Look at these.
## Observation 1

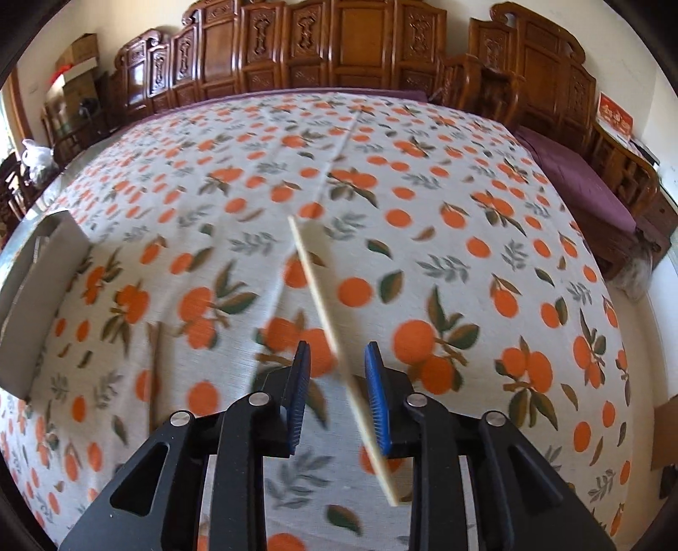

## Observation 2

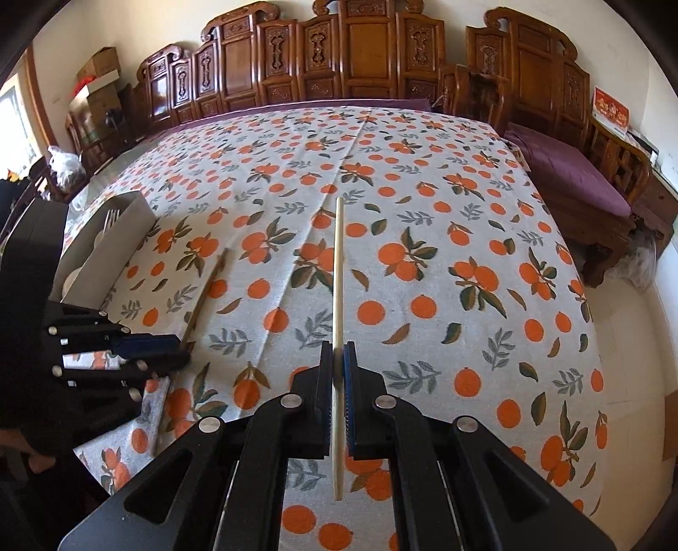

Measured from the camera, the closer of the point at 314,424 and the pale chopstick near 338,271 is the point at 314,424.
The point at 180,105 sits 46 inches from the camera.
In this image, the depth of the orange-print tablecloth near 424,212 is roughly 10 inches.
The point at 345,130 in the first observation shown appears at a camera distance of 12 inches.
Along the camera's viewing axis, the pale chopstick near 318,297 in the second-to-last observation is 6 inches out.
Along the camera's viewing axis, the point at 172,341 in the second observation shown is 7 inches out.
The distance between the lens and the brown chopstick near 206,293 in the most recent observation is 9 inches.
